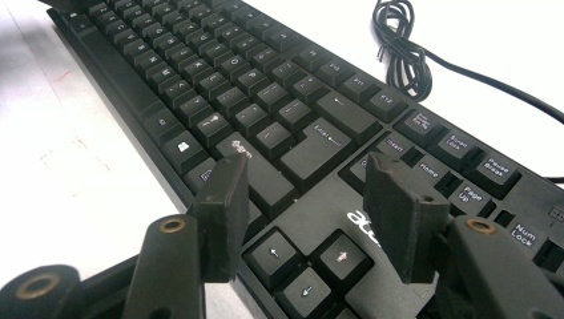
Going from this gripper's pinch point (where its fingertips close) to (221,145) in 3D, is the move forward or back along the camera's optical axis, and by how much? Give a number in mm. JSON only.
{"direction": "forward", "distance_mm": 34}

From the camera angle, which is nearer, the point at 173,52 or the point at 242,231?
the point at 242,231

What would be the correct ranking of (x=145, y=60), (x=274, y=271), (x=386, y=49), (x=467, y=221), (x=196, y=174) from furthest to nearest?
(x=386, y=49) → (x=145, y=60) → (x=196, y=174) → (x=274, y=271) → (x=467, y=221)

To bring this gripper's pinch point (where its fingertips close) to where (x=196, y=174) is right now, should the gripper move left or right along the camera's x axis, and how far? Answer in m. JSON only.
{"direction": "left", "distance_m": 0.049}

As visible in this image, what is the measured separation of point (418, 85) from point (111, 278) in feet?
0.575

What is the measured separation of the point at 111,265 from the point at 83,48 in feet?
0.556

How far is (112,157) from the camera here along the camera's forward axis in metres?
0.171

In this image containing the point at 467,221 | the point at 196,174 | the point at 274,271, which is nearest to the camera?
the point at 467,221

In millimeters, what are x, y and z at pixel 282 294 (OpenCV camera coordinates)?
(0, 50, 106)

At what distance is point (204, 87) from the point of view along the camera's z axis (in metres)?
0.172

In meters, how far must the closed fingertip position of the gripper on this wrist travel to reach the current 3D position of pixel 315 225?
0.025

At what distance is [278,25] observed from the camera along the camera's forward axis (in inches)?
8.02

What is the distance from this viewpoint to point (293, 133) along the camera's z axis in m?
0.151

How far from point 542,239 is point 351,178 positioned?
7.4 cm

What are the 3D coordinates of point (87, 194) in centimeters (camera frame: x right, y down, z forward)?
(-10.6, 2.0, 15.7)

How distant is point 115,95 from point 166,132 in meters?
0.057

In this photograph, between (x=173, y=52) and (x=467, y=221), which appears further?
(x=173, y=52)

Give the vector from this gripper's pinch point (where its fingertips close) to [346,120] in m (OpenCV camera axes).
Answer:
(0.025, -0.026, 0.037)

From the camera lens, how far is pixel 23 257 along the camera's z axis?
138 mm

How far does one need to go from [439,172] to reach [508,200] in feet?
0.098

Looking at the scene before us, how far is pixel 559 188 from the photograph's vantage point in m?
0.124

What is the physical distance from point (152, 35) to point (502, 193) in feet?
0.763

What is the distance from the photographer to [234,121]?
6.21 inches

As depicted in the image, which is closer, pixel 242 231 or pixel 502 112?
pixel 242 231

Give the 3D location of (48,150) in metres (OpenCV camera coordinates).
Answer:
(-0.144, -0.005, 0.177)

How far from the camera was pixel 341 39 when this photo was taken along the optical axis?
22.9 cm

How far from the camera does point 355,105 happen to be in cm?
15.5
